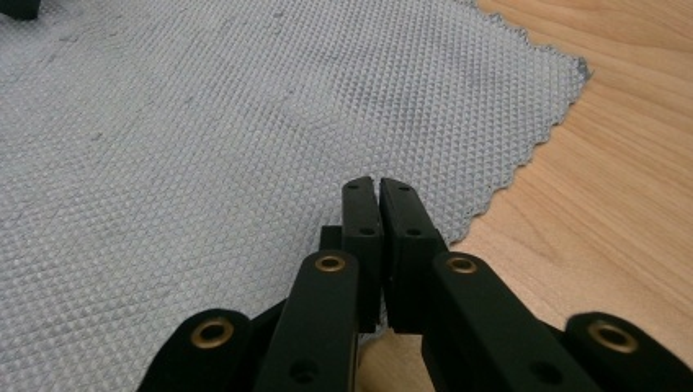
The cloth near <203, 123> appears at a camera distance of 14cm.
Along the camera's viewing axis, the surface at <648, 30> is 16cm out.
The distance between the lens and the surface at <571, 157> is 13cm.
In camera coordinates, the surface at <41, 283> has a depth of 9cm.
